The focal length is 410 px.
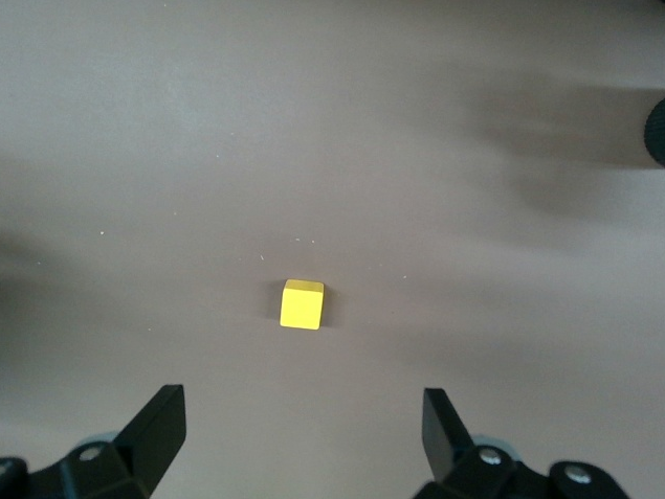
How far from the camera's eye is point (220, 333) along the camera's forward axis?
567 millimetres

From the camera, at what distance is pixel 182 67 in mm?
506

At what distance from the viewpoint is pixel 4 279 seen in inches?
22.20

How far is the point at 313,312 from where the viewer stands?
0.499 meters

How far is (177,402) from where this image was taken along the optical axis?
14.5 centimetres

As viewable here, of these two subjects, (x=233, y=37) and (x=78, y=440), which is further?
(x=78, y=440)

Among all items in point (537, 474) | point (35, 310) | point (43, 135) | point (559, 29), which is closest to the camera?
point (537, 474)

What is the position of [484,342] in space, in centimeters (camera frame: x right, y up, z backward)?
(20.9, -12.8, -55.4)

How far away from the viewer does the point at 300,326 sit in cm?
50.6

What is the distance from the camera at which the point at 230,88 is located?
0.508 meters

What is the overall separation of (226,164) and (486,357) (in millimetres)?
437

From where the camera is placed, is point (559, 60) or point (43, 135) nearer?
point (559, 60)

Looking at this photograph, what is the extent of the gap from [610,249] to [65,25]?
2.465ft

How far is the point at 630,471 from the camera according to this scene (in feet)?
1.905

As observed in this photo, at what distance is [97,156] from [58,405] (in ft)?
1.223

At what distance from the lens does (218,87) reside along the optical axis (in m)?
0.508

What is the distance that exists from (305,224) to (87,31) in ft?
1.186

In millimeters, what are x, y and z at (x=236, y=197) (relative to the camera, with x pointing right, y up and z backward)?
(-126, 69, -532)

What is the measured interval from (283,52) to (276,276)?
28.5 cm

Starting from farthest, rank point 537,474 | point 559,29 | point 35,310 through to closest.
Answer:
1. point 35,310
2. point 559,29
3. point 537,474

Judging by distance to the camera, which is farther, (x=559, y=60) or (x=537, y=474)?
(x=559, y=60)

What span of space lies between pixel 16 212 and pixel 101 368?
0.244 meters

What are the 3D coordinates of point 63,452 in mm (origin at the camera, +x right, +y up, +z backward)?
(-408, -308, -610)
